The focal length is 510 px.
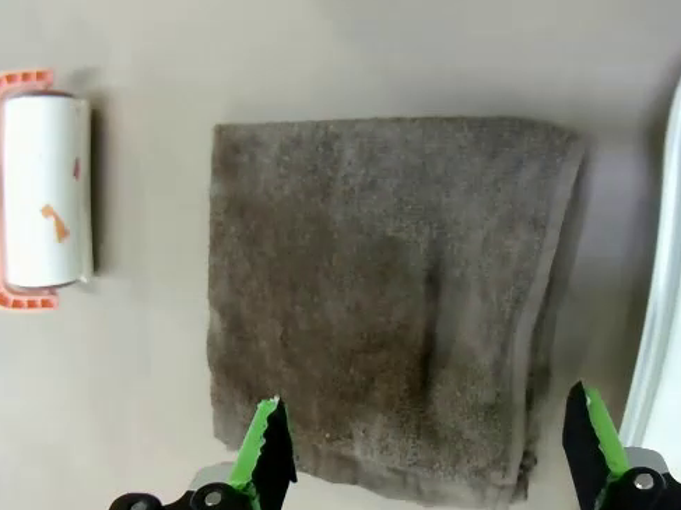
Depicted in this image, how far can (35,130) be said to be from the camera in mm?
228

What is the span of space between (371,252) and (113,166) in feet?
0.538

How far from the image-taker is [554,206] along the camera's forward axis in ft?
0.515

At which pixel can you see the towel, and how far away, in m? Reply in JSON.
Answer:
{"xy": [389, 299], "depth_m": 0.201}

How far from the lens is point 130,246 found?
27.1 cm

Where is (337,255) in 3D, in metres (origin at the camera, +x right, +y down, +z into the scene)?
(-0.001, 0.000, 0.209)

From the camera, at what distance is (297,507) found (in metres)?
0.248

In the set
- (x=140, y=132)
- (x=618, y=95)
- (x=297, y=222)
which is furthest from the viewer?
(x=140, y=132)

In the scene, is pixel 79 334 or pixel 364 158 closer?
pixel 364 158

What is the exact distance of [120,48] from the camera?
25.7 centimetres

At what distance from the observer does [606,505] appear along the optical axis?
76mm

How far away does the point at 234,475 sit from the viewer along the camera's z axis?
96mm

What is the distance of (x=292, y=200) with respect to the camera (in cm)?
21.3

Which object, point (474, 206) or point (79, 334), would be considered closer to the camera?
point (474, 206)

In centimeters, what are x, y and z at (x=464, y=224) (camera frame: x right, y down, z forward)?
(4.5, -1.1, 18.2)

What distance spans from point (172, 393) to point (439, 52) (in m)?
0.225

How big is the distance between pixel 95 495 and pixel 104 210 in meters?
0.222

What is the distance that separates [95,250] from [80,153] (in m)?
0.062
